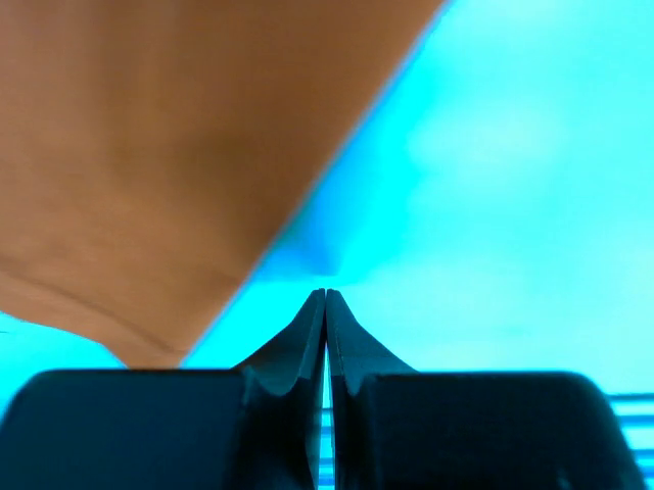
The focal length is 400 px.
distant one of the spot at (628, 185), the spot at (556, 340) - The spot at (556, 340)
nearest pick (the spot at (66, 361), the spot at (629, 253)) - The spot at (629, 253)
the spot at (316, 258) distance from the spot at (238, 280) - 3.2 cm
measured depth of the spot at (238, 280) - 15.8 cm
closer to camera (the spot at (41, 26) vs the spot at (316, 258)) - The spot at (41, 26)
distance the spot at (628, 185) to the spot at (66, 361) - 24.5 cm
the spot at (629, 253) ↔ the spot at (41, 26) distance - 20.3 cm
